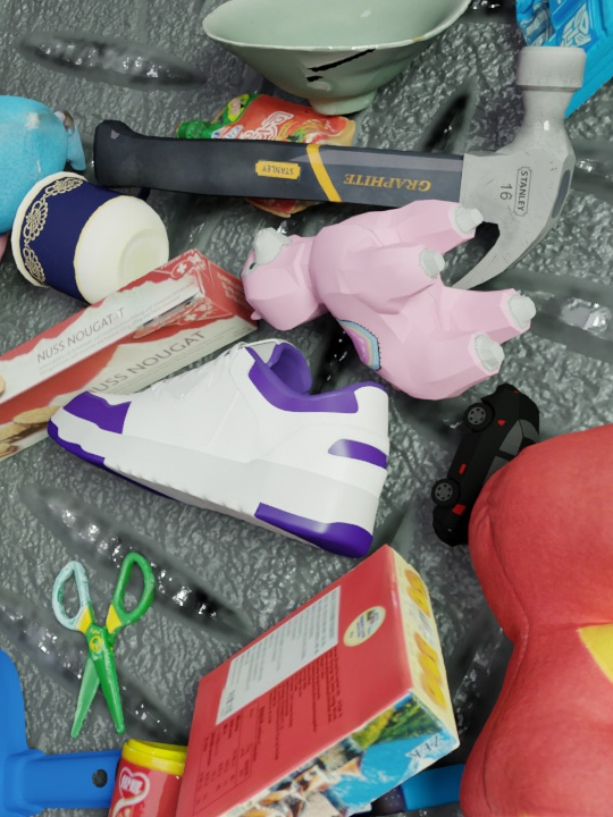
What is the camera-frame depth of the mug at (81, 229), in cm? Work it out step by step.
Edges: (11, 239), (168, 240)
Physical size parallel to the image plane ≈ 11.2 cm
Apparent size = √((168 − 11)² + (240 − 239)²) = 157 px
Focal length ≈ 1040 px
Distance from the camera = focal length × physical size / apparent size = 1040 × 11.2 / 157 = 74.2 cm
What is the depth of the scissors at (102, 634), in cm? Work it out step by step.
Edges: (59, 572), (81, 728)
Physical size parallel to the image plane ≈ 10.4 cm
Apparent size = √((81 − 59)² + (728 − 572)²) = 158 px
Distance from the camera = focal length × physical size / apparent size = 1040 × 10.4 / 158 = 68.5 cm
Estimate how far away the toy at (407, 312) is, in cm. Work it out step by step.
Edges: (247, 299), (531, 299)
Physical size parallel to the image plane ≈ 16.1 cm
Apparent size = 531 − 247 = 284 px
Distance from the camera = focal length × physical size / apparent size = 1040 × 16.1 / 284 = 59.0 cm
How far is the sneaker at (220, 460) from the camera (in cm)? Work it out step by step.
Edges: (52, 417), (374, 524)
Physical size parallel to the image plane ≈ 20.9 cm
Apparent size = √((374 − 52)² + (524 − 417)²) = 339 px
Distance from the camera = focal length × physical size / apparent size = 1040 × 20.9 / 339 = 64.1 cm
